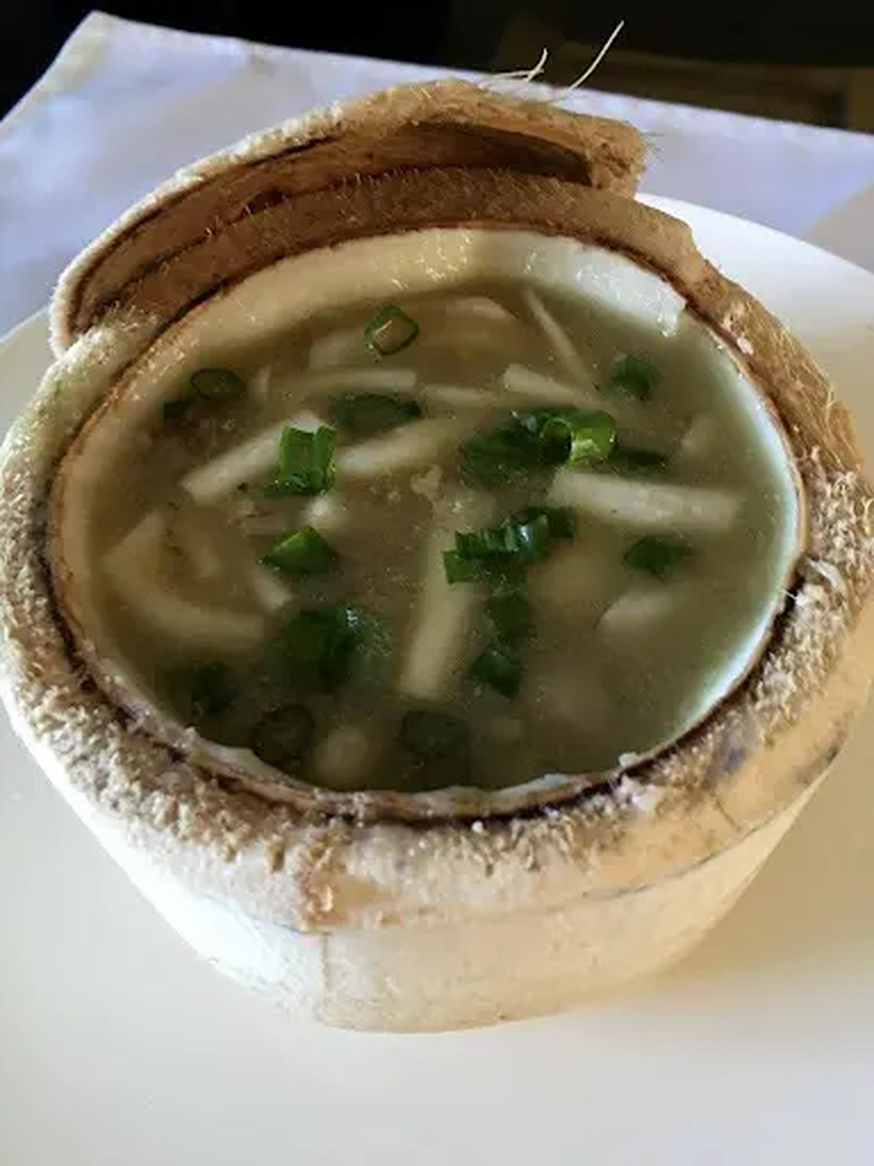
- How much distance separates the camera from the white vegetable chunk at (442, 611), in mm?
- Roughly 313 millimetres
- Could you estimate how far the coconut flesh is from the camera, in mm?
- Roughly 328 millimetres
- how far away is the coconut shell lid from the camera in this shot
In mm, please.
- Roughly 347 millimetres
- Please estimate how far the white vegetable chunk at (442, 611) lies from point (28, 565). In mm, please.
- Roughly 56 millimetres
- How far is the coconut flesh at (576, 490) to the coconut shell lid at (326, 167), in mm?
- Roughly 65 millimetres
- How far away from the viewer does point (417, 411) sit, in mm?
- Roughly 342 millimetres
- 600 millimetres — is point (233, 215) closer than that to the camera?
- Yes
